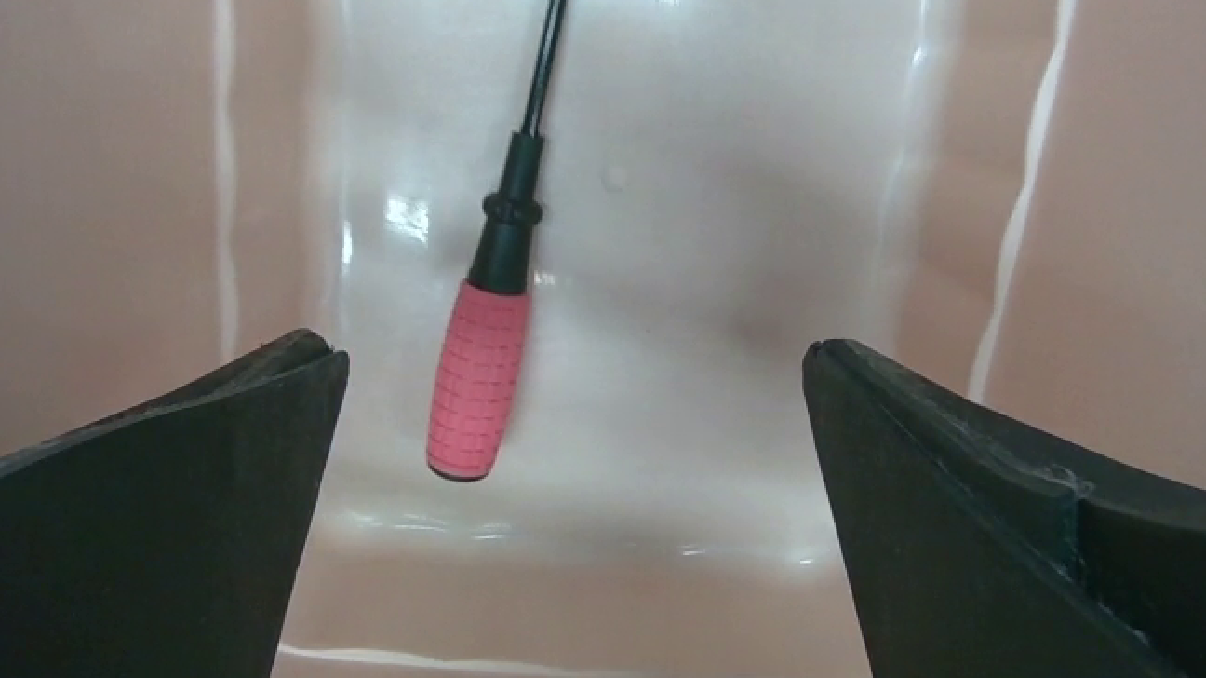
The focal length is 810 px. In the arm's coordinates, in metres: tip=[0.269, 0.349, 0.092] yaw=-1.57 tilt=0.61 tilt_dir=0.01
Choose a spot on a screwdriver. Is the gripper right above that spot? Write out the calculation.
Screwdriver: pixel (482, 369)
Where the gripper would land: (575, 241)
Gap right in the image: about -0.024 m
Gap up in the image: about -0.031 m
Image right, in the arm's axes = (cos(yaw), sin(yaw)) = (cos(-1.57), sin(-1.57)) = (0.001, -1.000)
Image up, in the arm's axes = (-sin(yaw), cos(yaw)) = (1.000, 0.001)
Move = gap right * image right + gap up * image up = -0.024 * (0.001, -1.000) + (-0.031) * (1.000, 0.001) = (-0.031, 0.024) m
New position = tip + move = (0.269, 0.349) + (-0.031, 0.024) = (0.238, 0.373) m
Length of the move = sqrt((-0.031)^2 + 0.024^2) = 0.039 m
Lined up (within 0.02 m)? 0.039 >= 0.02, so no
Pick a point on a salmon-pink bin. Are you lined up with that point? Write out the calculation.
Salmon-pink bin: pixel (8, 81)
Where the gripper would land: (575, 241)
Gap right in the image: about -0.082 m
Gap up in the image: about 0.049 m
Image right, in the arm's axes = (cos(yaw), sin(yaw)) = (cos(-1.57), sin(-1.57)) = (0.001, -1.000)
Image up, in the arm's axes = (-sin(yaw), cos(yaw)) = (1.000, 0.001)
Move = gap right * image right + gap up * image up = -0.082 * (0.001, -1.000) + 0.049 * (1.000, 0.001) = (0.049, 0.082) m
New position = tip + move = (0.269, 0.349) + (0.049, 0.082) = (0.318, 0.431) m
Length of the move = sqrt(0.049^2 + 0.082^2) = 0.096 m
Lined up (within 0.02 m)? 0.096 >= 0.02, so no
